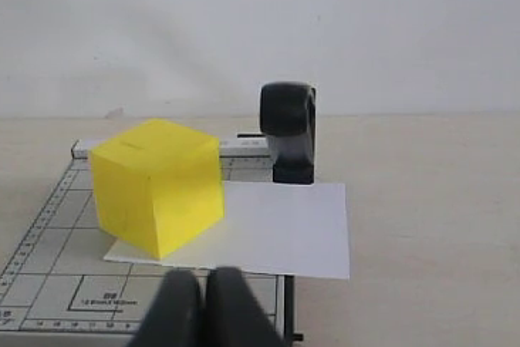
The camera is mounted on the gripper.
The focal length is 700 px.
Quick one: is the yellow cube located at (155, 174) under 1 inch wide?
No
